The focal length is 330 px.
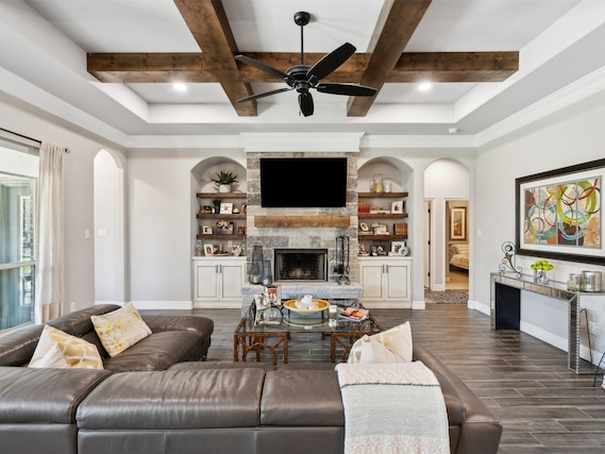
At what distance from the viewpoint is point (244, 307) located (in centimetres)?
481

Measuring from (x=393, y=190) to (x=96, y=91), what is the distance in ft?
15.5

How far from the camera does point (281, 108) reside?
4.71 meters

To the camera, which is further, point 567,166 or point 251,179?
point 251,179

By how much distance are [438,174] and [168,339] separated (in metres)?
6.32

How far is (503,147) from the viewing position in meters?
4.73

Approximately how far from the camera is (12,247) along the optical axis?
11.8 ft

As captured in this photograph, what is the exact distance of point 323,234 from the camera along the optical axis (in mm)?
5444

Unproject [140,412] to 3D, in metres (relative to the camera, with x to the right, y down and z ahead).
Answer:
(-0.61, 0.70, 1.26)

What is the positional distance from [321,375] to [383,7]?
8.79 feet

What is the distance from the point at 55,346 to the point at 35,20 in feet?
8.57

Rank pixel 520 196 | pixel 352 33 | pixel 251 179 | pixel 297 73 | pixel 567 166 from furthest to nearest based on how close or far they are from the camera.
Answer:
1. pixel 251 179
2. pixel 520 196
3. pixel 567 166
4. pixel 352 33
5. pixel 297 73

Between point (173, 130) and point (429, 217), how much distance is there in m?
5.55

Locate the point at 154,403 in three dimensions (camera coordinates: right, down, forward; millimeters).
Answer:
(-569, 681, 1274)

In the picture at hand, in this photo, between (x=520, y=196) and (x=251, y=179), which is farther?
(x=251, y=179)

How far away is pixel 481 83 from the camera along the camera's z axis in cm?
396

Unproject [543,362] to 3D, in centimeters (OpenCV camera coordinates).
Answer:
(248, 138, 332)

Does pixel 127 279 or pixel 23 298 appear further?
pixel 127 279

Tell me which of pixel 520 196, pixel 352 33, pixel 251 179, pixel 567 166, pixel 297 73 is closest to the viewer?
pixel 297 73

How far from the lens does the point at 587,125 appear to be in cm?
331

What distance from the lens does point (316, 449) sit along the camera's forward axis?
1247 millimetres

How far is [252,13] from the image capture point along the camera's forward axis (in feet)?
8.87

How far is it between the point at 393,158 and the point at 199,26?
3.88m
